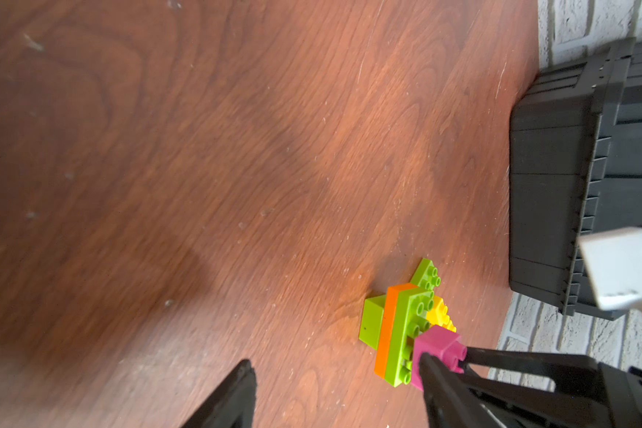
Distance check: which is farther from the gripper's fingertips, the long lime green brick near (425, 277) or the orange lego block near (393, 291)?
The long lime green brick
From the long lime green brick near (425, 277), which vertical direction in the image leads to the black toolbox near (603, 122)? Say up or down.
Up
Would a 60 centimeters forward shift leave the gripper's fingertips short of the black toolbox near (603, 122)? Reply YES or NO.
NO
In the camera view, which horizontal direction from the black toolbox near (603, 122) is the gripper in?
Left
